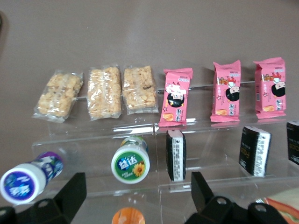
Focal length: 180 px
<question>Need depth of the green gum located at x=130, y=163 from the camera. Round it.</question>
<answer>around 26 cm</answer>
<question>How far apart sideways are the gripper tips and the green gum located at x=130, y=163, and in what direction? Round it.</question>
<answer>left: 2 cm</answer>
